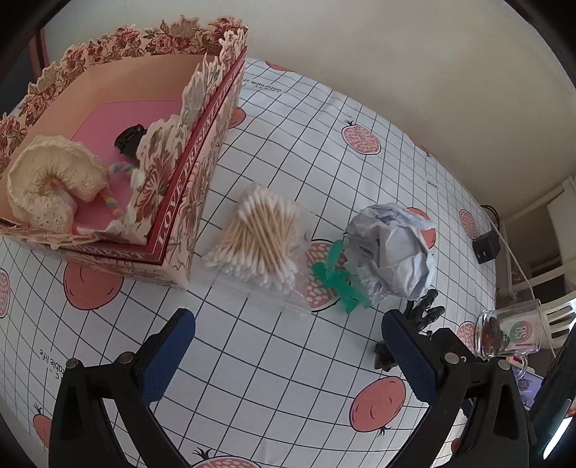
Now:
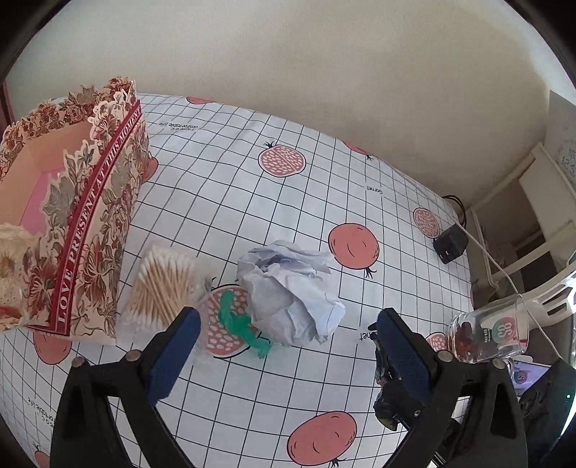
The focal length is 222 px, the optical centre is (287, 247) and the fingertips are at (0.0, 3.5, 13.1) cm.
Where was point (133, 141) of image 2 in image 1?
[238, 82]
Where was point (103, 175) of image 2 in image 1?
[220, 100]
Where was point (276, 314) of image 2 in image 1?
[404, 261]
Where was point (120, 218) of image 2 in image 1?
[216, 153]
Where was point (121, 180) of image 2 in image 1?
[226, 114]
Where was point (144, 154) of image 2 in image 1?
[235, 101]
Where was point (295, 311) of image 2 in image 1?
[418, 261]
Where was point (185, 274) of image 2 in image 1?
[290, 220]
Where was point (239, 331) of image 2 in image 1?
[337, 283]
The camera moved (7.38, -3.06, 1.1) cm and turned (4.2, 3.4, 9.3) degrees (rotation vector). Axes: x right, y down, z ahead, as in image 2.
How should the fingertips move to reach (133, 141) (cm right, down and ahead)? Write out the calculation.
Same point in image 1: (238, 82)
Lens distortion: too large to triangulate
Depth ≈ 16.8 cm
Right of the camera ≈ -15.8 cm
Down from the camera ≈ -10.9 cm
Offset = (right, down, depth) − fingertips = (-15.8, -10.9, 16.8) − (0.0, 3.5, 13.1) = (-15.8, -14.4, 3.7) cm
Would closing now pinch that exact spot? no
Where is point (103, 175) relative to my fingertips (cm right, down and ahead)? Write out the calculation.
Same point in image 1: (220, 100)
Lens distortion: too large to triangulate
Depth ≈ 12.6 cm
Right of the camera ≈ -14.8 cm
Down from the camera ≈ -5.8 cm
Offset = (right, down, depth) − fingertips = (-14.8, -5.8, 12.6) − (0.0, 3.5, 13.1) = (-14.8, -9.3, -0.5) cm
Would closing now pinch that exact spot? no
